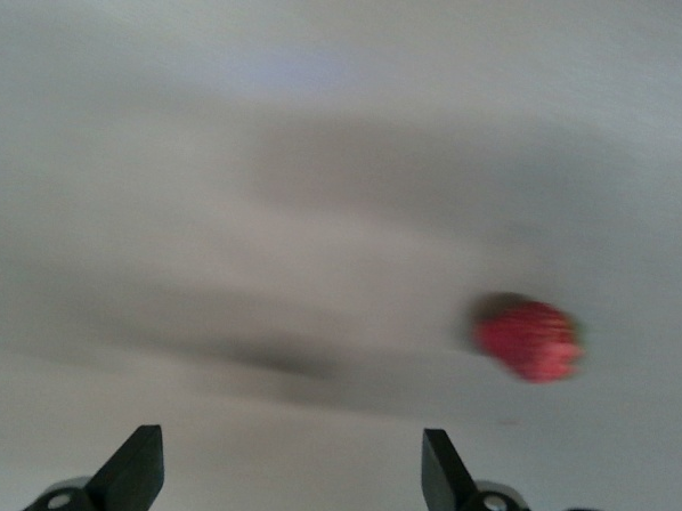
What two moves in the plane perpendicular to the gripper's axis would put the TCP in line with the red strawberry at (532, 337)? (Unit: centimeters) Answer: right: 9.0, up: 3.6
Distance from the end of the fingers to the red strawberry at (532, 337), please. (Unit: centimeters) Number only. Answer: 9.7
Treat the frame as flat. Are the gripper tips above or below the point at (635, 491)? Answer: above
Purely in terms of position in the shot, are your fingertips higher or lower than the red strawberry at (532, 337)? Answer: lower
